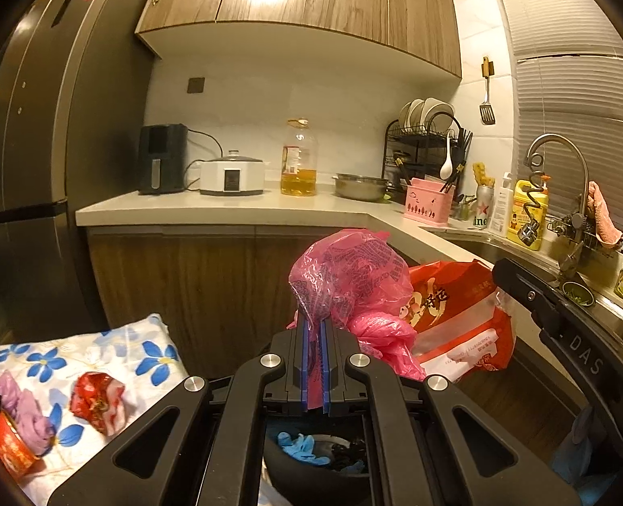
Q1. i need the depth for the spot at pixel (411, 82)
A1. 1.132 m

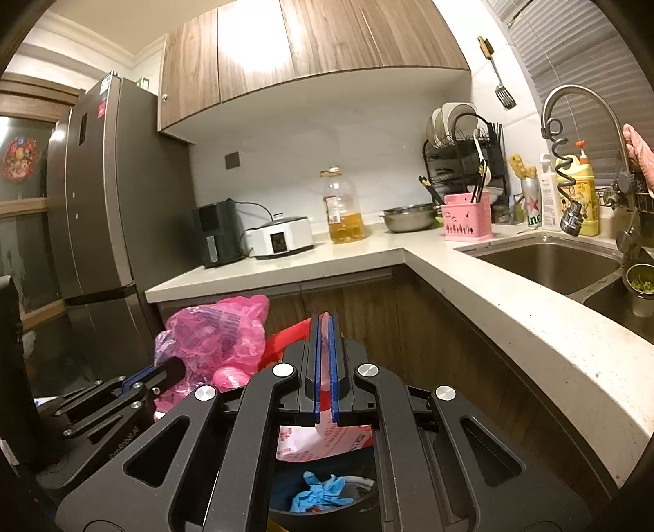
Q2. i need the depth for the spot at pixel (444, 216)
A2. 0.696 m

